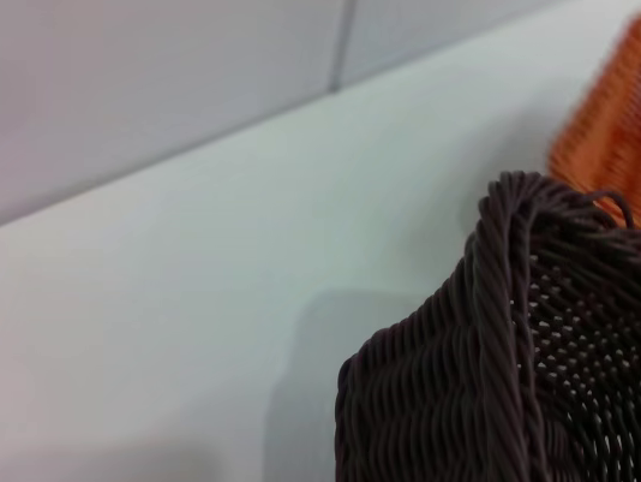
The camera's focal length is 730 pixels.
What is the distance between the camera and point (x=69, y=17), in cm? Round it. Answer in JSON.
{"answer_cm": 35}
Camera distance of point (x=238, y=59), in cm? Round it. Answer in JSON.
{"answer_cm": 44}
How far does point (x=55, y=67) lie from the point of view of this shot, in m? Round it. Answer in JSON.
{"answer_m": 0.36}
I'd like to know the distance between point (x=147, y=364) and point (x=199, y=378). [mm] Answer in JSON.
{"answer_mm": 29}
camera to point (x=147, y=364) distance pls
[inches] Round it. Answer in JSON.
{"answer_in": 15}
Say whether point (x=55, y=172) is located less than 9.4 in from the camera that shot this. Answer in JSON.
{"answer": false}
